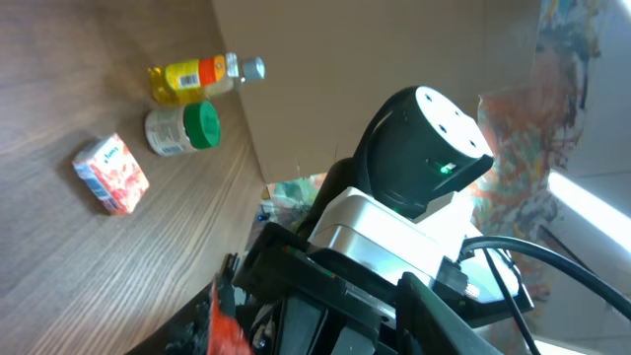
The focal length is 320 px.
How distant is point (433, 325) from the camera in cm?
6.5

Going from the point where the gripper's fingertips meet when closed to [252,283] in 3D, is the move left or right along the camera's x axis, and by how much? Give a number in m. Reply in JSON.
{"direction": "left", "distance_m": 0.031}

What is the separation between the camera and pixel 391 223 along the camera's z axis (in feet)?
0.369

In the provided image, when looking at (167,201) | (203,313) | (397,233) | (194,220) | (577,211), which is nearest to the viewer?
(203,313)

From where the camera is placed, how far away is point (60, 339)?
0.268 metres

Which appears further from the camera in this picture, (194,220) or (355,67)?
(355,67)

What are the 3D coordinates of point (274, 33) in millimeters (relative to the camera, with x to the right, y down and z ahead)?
(-102, -356, 781)

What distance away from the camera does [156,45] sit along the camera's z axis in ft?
1.608

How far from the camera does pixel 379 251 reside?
0.108m

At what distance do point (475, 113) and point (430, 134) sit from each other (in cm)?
83.4

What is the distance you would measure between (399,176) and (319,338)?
0.098m

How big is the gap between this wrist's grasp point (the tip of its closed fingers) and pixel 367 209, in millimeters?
34

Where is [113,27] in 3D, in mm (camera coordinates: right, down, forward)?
(-255, -191, 398)

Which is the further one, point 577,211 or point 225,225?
point 577,211

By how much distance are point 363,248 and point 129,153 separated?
0.338 meters

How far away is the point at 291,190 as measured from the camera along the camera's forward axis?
2613 millimetres

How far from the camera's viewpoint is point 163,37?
0.514 m

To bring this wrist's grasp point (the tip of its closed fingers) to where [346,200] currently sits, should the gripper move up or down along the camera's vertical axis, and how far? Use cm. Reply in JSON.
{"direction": "up", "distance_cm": 2.6}

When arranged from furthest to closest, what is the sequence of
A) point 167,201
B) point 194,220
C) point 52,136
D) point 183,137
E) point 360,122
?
point 360,122, point 194,220, point 167,201, point 183,137, point 52,136

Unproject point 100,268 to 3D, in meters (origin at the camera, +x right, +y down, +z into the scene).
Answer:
(-0.218, 0.091, 0.320)

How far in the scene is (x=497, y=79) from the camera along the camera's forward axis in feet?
2.773

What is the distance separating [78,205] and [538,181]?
3177 mm

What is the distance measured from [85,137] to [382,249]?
34.7cm

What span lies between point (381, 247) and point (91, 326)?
0.324m

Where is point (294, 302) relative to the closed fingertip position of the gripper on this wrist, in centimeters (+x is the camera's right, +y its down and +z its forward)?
(-0.9, 2.2, 4.9)

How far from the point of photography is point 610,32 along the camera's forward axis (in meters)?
2.142

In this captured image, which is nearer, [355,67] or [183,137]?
[183,137]
